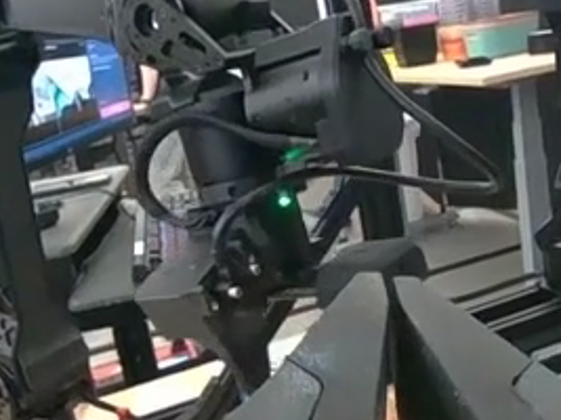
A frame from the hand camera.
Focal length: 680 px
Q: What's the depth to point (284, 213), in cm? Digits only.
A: 39
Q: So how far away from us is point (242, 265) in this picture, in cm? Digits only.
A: 38
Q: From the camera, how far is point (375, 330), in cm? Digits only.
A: 8
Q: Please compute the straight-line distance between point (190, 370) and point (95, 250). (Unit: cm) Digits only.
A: 41
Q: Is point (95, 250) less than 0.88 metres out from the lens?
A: no
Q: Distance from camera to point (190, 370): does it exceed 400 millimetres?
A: yes
